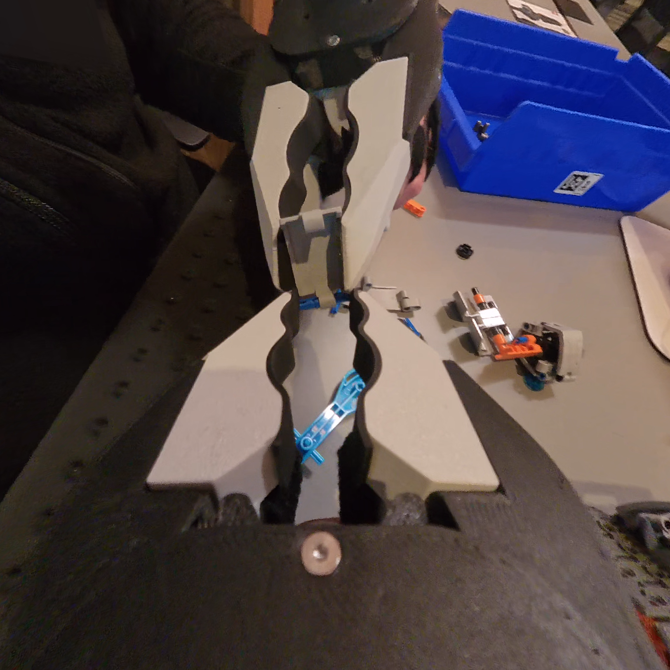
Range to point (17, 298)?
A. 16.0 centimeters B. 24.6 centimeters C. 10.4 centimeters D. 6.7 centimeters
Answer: A.
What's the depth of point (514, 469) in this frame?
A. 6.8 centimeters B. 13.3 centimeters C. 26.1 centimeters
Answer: A.
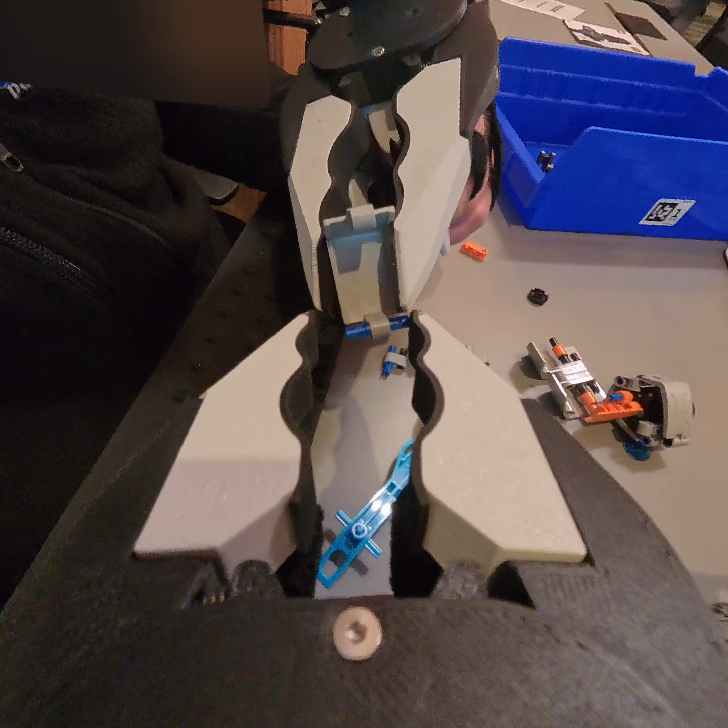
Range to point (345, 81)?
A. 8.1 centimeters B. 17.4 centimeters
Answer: B.
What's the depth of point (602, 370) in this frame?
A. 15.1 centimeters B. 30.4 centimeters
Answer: B.
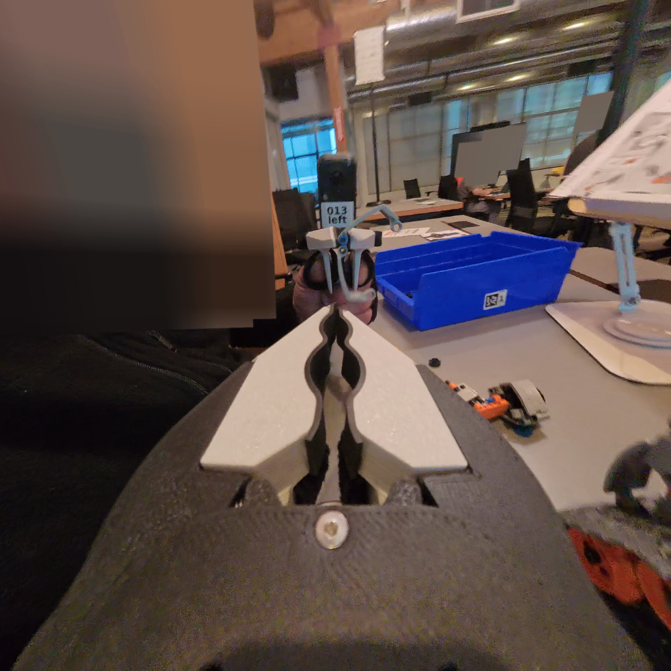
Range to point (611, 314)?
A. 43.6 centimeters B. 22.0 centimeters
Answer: A.
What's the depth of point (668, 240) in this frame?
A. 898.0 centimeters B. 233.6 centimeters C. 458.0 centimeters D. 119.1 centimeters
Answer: B.
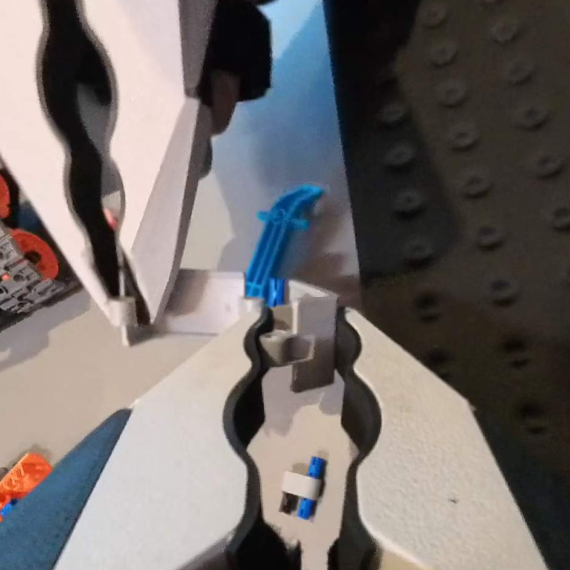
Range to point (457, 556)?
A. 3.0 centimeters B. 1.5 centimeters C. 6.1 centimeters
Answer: C.
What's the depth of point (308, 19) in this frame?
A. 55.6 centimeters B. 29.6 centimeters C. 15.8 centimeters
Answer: B.
